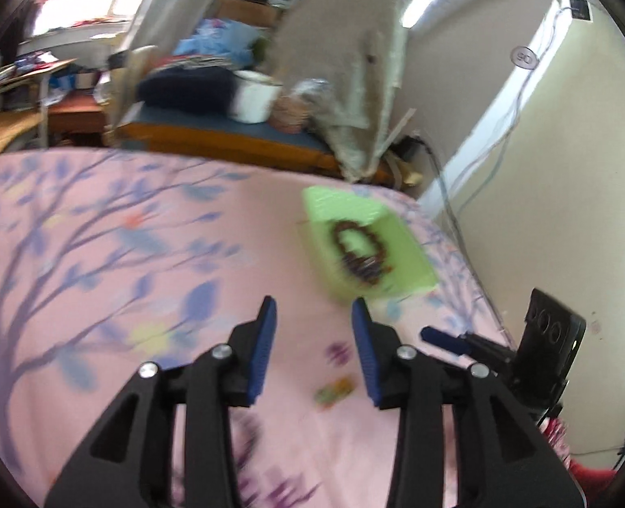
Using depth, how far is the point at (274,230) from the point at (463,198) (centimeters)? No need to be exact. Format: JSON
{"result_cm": 60}

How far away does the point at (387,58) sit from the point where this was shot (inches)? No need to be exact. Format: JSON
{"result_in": 13}

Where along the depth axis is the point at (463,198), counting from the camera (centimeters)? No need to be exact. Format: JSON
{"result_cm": 63}

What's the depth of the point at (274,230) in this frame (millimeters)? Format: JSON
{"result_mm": 321}

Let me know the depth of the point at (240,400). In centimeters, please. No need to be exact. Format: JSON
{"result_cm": 6}

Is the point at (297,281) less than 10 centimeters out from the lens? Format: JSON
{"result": false}

